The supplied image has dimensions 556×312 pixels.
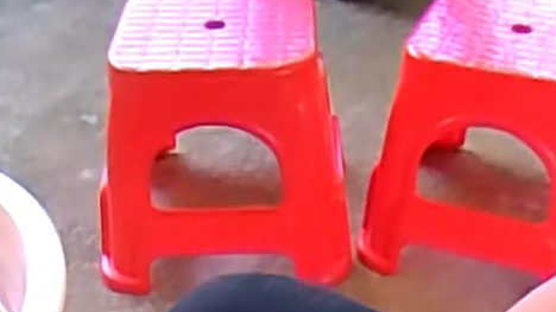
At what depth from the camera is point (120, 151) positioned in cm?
118.6

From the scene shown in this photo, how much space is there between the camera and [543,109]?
1117mm

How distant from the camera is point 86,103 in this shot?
156.8 centimetres

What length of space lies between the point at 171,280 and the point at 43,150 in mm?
349

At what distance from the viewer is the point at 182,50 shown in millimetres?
1117

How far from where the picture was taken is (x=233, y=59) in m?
1.119

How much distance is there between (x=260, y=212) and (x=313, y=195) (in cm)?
9.1

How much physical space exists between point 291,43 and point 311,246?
26.9 cm

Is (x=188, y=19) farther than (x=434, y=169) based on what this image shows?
No

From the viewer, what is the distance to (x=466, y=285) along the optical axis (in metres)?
1.199

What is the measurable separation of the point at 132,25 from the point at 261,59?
169 millimetres

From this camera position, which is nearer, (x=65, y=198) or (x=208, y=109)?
(x=208, y=109)

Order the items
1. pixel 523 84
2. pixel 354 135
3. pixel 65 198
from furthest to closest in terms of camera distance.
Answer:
pixel 354 135, pixel 65 198, pixel 523 84

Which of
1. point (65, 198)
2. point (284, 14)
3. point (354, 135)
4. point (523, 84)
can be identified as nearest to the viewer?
point (523, 84)

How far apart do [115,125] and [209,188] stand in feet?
1.144

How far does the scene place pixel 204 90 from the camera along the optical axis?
3.741 ft

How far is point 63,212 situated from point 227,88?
38.5 cm

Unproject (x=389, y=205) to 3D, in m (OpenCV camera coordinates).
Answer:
(0.146, 0.066, 1.213)

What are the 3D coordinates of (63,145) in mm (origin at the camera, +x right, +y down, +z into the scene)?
(-333, -17, 1443)

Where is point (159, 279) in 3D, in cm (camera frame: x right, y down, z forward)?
(-15.5, 16.2, 121.7)

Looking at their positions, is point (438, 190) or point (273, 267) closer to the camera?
point (273, 267)

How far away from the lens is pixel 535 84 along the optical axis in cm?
110.0

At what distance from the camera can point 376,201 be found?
1246 mm
